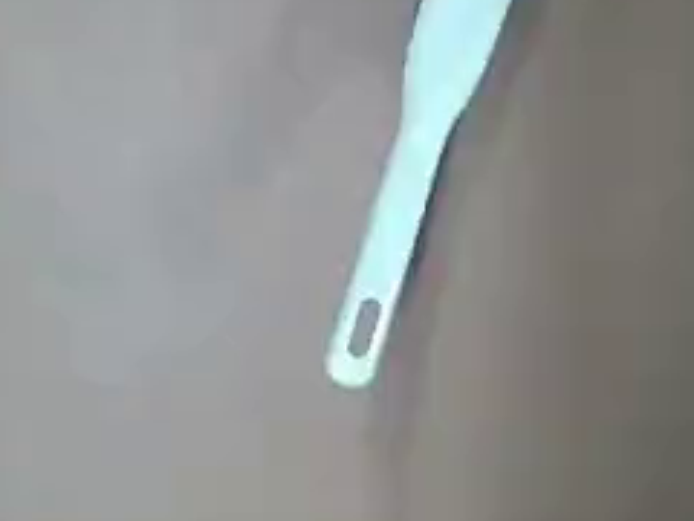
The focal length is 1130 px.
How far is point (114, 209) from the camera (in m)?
0.585
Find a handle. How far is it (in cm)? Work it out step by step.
Position in the image: (386, 259)
Edge pixels: (344, 386), (422, 134)
Size in pixels = sqrt((422 - 344)^2 + (386 - 134)^2) = 264 px
Physical size ≈ 12.1 cm
Depth = focal length * physical size / size in pixels = 1130 * 12.1 / 264 = 51.8 cm
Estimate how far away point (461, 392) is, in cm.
61.0
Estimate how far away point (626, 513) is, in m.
0.629
